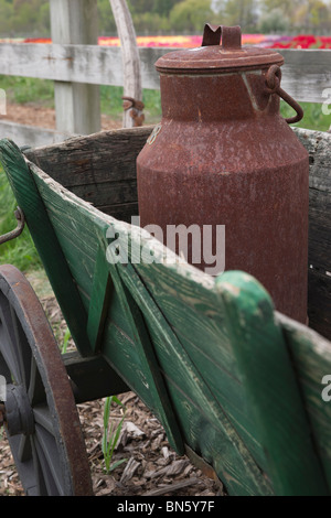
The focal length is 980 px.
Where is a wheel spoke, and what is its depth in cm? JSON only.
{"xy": [21, 348], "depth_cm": 200.7}
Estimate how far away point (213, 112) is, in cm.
183.6
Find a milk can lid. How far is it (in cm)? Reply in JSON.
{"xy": [219, 54], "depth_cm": 181.8}
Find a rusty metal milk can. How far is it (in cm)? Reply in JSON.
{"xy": [232, 163], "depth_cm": 181.6}
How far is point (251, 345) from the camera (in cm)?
119.2
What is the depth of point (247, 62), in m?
1.801
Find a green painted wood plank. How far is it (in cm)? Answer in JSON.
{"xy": [196, 394], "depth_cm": 148.9}
